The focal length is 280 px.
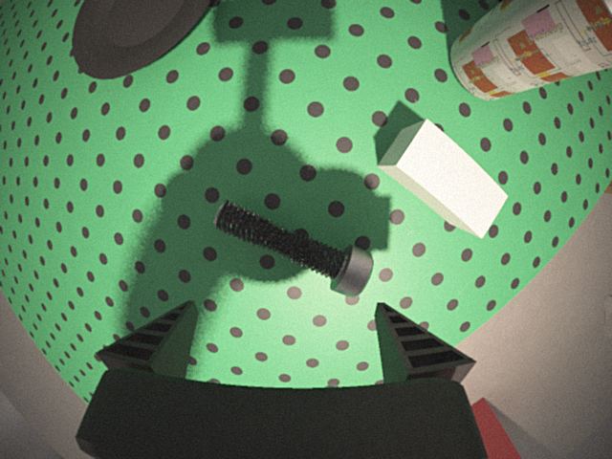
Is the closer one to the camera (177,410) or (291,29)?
(177,410)

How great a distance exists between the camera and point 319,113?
163 mm

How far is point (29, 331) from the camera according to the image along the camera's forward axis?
0.723ft

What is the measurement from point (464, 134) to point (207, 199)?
18.3 cm

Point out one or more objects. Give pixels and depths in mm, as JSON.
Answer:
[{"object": "can", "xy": [530, 49], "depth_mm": 78}, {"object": "plate", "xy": [129, 33], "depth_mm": 145}, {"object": "bolt", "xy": [306, 251], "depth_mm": 160}, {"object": "block", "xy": [444, 177], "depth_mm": 128}]

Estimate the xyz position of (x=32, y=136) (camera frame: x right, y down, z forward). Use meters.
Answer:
(-0.272, -0.093, 0.166)

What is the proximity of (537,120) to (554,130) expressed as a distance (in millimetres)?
23

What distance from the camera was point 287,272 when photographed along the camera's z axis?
0.186m

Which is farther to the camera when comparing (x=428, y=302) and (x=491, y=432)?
(x=491, y=432)

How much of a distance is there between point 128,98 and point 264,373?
0.805 ft

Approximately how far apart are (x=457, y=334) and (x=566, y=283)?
1322 mm

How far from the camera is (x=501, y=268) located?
18.2 cm

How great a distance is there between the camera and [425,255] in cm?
18.1

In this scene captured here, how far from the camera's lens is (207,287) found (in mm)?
191

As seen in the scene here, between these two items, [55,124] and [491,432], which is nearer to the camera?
[55,124]

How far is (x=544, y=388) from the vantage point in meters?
1.034

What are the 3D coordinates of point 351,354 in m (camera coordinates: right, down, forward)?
(0.036, 0.099, 0.201)

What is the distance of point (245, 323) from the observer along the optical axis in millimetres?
197
